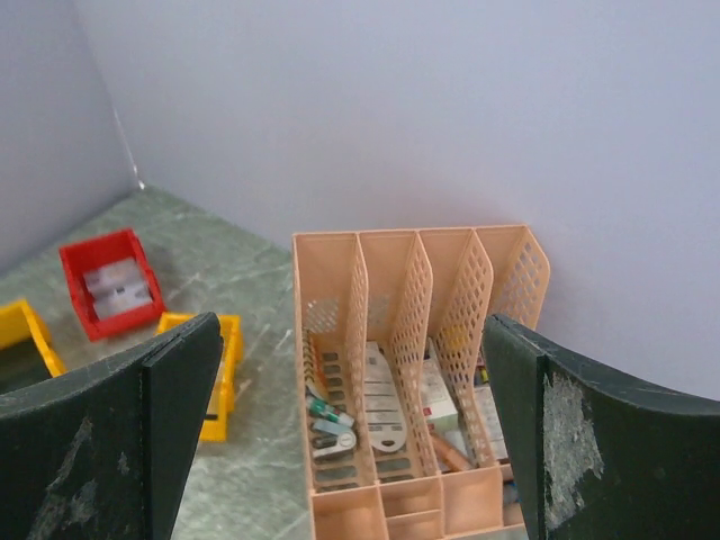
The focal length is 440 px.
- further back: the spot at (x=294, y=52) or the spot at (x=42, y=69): the spot at (x=42, y=69)
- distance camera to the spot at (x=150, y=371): 10 cm
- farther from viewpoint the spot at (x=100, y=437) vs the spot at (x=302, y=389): the spot at (x=302, y=389)
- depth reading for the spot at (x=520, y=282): 63 cm
